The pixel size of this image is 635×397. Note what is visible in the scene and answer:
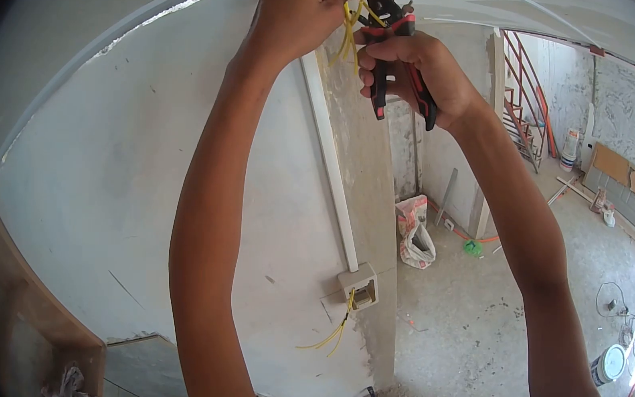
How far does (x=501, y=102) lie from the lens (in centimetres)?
142.8

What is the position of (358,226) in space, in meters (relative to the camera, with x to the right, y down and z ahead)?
(0.079, 0.054, 0.467)

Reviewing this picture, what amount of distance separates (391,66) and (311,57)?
0.115m

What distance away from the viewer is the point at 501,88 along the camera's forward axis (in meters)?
1.367

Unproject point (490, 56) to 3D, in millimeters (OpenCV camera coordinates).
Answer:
(1308, -1121, 1314)

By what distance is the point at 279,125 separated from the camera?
32.6 centimetres

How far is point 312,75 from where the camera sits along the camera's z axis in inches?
11.60

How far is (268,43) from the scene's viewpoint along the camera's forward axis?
15.2 centimetres

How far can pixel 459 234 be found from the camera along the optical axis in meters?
2.379

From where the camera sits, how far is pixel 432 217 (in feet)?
8.719

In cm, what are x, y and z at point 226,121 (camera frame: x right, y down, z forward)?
(-6.8, -5.8, 16.9)

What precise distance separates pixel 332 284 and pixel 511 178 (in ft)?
1.433

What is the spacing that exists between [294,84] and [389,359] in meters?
1.188

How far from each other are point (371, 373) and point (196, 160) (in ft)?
4.411

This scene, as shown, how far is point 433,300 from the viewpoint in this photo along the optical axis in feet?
5.987

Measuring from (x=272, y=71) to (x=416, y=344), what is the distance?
2.055 metres

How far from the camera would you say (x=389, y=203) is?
18.10 inches

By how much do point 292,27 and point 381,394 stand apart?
2.033m
